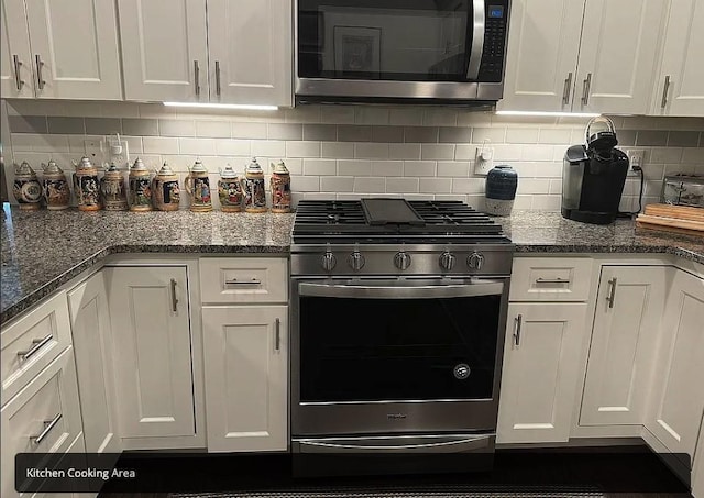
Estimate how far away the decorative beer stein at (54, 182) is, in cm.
218.4
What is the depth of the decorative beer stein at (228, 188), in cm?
224.8
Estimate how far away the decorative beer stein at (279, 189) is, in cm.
226.4
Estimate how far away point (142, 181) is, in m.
2.21
